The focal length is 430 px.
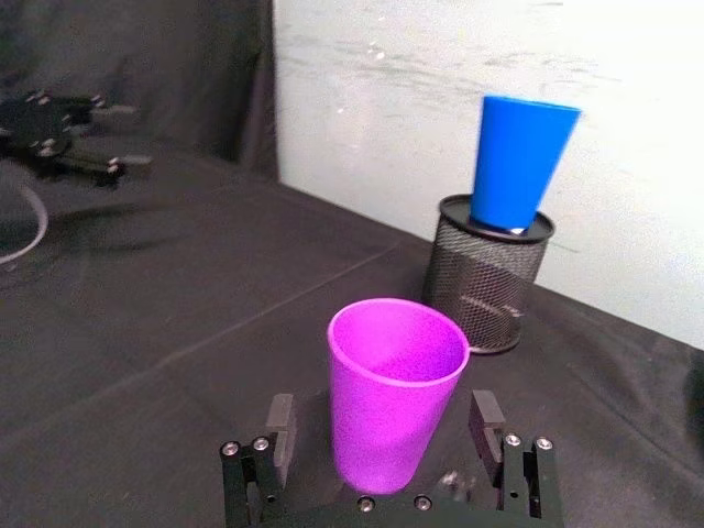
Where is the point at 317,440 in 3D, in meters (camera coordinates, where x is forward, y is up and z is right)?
(0.235, -0.096, -0.018)

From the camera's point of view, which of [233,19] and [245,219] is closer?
[245,219]

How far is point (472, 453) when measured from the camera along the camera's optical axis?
0.781 feet

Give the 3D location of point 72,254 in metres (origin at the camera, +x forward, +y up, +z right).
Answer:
(0.386, 0.009, -0.250)

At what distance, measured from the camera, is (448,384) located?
6.66 inches

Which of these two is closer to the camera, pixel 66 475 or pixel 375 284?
pixel 66 475

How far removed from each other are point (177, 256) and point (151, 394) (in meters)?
0.182

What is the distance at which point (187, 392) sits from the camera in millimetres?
255

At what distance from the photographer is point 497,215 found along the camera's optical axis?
0.296 m

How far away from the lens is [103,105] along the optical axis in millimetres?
376

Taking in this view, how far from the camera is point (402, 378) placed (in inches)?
9.38

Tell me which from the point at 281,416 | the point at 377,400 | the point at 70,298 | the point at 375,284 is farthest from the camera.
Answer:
the point at 375,284

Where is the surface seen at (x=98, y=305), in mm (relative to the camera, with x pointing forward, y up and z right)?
(323, -30, -189)

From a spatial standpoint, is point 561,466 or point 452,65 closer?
point 561,466

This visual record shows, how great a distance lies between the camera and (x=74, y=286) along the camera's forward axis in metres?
0.340

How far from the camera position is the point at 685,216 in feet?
1.814

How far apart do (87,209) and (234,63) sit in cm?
53.6

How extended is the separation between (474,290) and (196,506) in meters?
0.212

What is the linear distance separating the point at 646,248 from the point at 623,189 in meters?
0.087

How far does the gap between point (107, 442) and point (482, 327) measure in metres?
0.244

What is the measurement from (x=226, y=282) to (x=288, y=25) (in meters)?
0.744

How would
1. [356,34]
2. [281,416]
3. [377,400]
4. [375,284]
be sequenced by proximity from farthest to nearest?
[356,34] > [375,284] > [377,400] > [281,416]

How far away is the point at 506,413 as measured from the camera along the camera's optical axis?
0.890 ft
